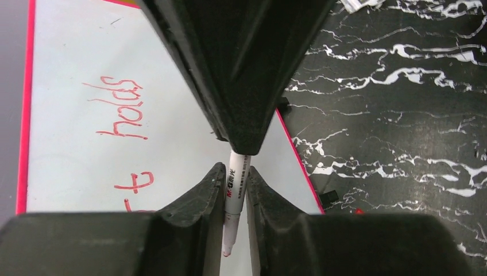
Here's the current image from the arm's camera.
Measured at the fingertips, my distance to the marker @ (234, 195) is 2.6 centimeters.
